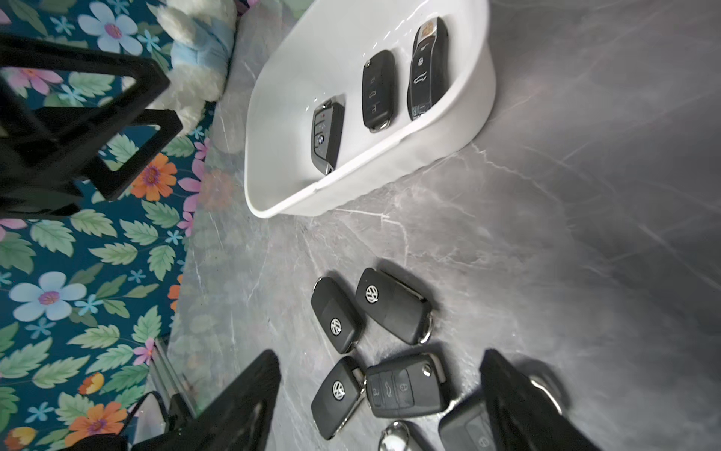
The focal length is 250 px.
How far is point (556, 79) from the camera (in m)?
0.15
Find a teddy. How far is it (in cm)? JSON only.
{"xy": [199, 22], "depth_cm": 49.8}
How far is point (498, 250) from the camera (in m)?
0.16
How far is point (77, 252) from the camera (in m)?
0.51
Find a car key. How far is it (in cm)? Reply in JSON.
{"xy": [391, 303], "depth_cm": 18.7}
